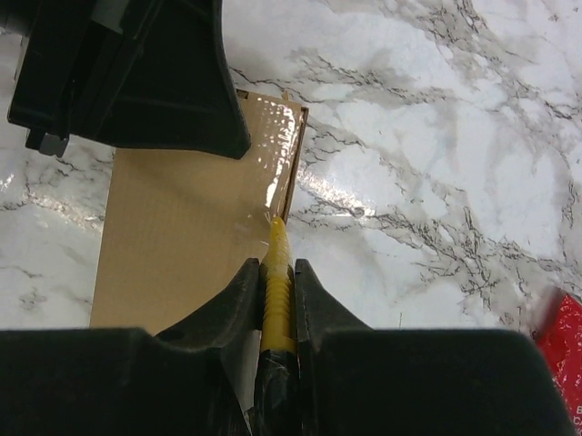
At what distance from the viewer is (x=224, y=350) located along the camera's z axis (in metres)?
0.061

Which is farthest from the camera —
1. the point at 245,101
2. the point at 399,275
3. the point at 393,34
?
the point at 399,275

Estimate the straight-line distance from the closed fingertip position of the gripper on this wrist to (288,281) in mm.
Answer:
26

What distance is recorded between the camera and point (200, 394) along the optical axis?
5.5 centimetres

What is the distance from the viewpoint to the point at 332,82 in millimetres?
252

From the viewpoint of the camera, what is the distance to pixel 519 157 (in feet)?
0.961

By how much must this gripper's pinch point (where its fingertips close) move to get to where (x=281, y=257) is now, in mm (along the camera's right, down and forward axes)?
(1, -5, -9)

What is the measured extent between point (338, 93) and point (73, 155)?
18.3 centimetres

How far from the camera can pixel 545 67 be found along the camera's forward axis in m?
0.283

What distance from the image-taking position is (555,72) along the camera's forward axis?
285 mm

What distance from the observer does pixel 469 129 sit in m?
0.279

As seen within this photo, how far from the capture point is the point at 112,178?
19.1cm

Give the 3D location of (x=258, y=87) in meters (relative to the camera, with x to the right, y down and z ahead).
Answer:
(-0.024, -0.090, 0.243)

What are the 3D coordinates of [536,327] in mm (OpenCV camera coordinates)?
(226, 100, 329)

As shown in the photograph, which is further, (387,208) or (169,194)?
(387,208)

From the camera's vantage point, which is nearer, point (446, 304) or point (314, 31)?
point (314, 31)

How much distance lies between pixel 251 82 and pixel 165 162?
0.089 metres

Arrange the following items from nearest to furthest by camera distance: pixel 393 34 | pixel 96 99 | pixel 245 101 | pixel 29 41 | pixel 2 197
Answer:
pixel 29 41, pixel 96 99, pixel 245 101, pixel 2 197, pixel 393 34

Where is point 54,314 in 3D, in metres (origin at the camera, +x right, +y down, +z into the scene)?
(-0.165, 0.066, 0.244)

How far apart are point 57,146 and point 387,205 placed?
8.76 inches

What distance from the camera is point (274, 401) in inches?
3.13

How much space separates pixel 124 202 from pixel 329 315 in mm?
151

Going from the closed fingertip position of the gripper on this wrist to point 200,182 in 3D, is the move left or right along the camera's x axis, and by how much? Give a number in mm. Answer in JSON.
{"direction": "left", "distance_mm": 45}

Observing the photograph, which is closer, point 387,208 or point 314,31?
point 314,31

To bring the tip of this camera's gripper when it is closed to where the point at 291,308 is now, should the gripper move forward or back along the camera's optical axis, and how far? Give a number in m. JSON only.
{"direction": "back", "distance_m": 0.042}

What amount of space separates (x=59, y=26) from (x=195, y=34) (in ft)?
0.143

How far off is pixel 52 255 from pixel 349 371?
26.4 cm
